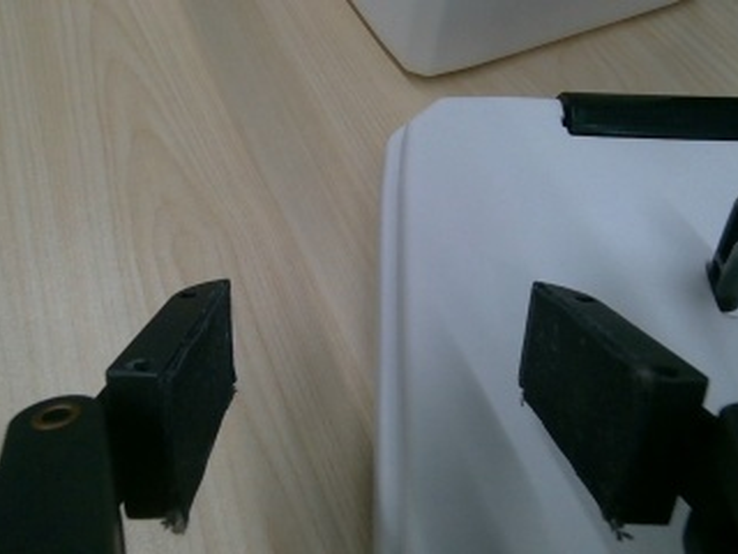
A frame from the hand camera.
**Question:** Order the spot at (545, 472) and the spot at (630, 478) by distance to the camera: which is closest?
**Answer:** The spot at (630, 478).

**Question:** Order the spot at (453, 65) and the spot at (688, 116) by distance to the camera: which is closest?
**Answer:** The spot at (688, 116).

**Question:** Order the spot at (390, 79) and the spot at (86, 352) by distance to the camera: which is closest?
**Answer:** The spot at (86, 352).

